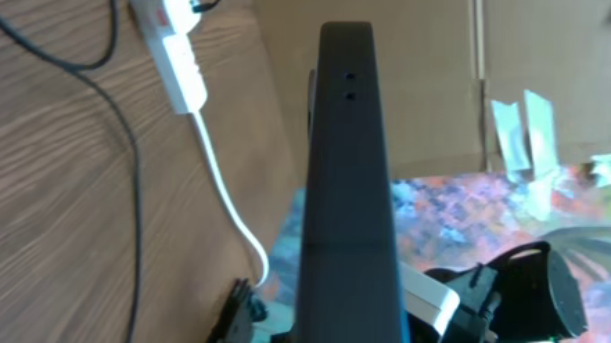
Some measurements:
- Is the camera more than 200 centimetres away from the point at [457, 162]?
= no
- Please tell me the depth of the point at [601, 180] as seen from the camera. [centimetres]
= 94.2
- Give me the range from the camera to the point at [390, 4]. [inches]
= 34.0
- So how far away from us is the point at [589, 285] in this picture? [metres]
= 1.079
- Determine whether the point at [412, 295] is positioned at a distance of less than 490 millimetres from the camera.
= yes
